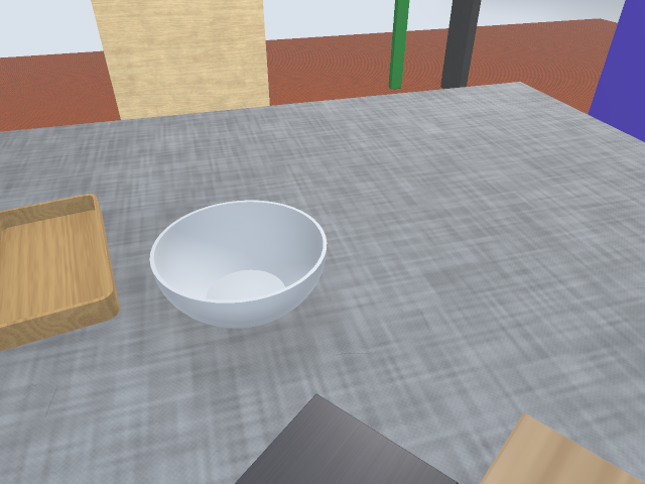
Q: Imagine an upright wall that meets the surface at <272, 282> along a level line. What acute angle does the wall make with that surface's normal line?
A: 0°
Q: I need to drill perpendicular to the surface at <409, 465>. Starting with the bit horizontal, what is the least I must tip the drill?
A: 90°
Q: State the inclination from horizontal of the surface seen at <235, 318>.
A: 73°
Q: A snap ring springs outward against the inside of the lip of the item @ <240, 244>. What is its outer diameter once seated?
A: 0.084 meters
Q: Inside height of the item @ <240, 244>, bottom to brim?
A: 0.034 meters
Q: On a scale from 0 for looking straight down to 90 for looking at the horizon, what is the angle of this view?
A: 55°
